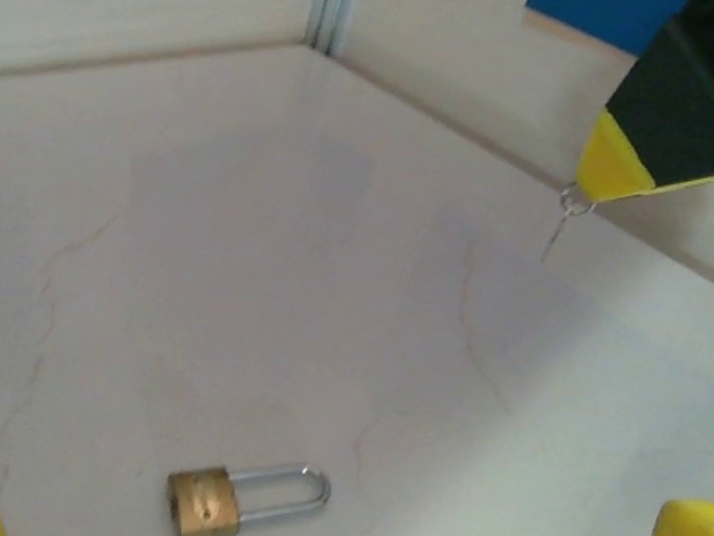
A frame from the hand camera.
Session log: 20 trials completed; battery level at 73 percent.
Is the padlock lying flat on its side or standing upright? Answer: The padlock is lying flat on its side.
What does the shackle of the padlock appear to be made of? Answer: The shackle appears to be made of silver-coloured metal, most likely steel.
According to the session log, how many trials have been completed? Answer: According to the session log, 20 trials have been completed.
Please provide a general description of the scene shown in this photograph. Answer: The photograph shows a pale, smooth surface marked with faint reddish lines, with a brass-coloured padlock lying near the bottom edge. A black and yellow object with a small metal ring and a thin pin-like piece hanging from it enters from the upper right, and further yellow parts appear at the lower corners. Pale walls or panels meet at a metallic post in the background, and part of a blue object is visible at the top right.
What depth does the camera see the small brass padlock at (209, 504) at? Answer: Approximately 26.2 cm.
